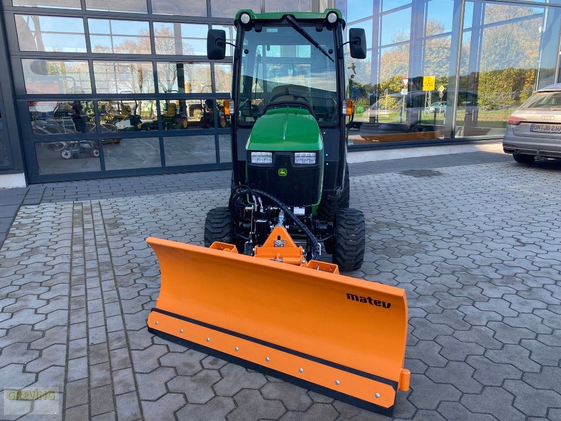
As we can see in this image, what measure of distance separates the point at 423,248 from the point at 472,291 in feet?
3.49

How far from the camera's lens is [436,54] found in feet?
37.0

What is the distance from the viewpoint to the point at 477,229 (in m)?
5.41

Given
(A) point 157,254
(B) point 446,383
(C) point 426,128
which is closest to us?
(B) point 446,383

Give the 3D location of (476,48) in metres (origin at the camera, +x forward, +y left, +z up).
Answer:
(11.66, -5.41, 4.48)

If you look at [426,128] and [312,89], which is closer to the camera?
[312,89]

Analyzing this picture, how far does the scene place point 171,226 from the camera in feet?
18.0

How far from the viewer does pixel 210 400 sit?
7.99 feet

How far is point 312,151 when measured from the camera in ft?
11.9

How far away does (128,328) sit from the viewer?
126 inches

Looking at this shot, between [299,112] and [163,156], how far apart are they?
563 centimetres

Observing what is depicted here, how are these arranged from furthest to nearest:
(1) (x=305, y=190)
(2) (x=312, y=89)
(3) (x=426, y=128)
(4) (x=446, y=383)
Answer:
(3) (x=426, y=128) > (2) (x=312, y=89) > (1) (x=305, y=190) > (4) (x=446, y=383)

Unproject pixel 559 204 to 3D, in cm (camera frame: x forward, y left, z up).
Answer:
(650, -430, 10)

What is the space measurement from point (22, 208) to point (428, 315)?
612 centimetres

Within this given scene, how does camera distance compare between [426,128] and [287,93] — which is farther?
[426,128]

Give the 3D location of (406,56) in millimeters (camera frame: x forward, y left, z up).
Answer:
(11025, -3283, 4008)

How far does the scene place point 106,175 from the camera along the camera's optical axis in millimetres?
8659

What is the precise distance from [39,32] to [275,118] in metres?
6.30

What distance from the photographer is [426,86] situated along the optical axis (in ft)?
37.3

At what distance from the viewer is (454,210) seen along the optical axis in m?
6.29

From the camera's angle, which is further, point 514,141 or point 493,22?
point 493,22

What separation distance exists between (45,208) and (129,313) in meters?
4.03

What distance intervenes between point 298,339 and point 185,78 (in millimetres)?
7629
